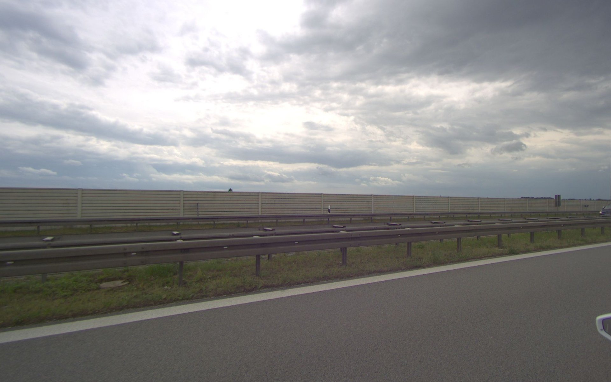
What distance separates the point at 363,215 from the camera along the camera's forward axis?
2585 centimetres

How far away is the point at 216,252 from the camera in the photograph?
16.6 ft

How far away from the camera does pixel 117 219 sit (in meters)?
15.7

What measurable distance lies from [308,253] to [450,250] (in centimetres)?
393

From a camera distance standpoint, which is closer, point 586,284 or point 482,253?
point 586,284

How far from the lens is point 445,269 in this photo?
20.7 ft

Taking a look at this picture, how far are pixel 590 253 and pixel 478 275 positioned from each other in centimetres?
497

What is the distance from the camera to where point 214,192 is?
19800 mm

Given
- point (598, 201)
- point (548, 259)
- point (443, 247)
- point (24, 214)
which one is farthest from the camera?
point (598, 201)

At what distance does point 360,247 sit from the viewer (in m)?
8.17

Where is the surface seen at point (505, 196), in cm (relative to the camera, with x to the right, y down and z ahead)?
(2313, 33, 3667)

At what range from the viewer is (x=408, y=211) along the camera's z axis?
85.1 feet

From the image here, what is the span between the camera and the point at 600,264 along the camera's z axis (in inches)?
275

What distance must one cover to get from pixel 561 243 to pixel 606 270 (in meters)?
4.32

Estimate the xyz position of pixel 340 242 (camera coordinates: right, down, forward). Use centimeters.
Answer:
(66, 96, 632)

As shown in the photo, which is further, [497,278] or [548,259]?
[548,259]

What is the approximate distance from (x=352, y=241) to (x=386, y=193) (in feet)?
70.8

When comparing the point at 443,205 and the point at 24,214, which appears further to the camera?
the point at 443,205

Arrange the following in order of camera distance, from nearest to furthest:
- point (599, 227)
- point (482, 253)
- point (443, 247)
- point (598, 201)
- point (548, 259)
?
point (548, 259) → point (482, 253) → point (443, 247) → point (599, 227) → point (598, 201)

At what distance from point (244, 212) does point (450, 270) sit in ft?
53.2

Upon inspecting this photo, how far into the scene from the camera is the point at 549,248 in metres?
9.02

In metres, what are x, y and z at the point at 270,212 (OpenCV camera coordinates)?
(-2.56, 1.25, 21.74)

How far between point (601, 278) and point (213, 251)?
7067 mm
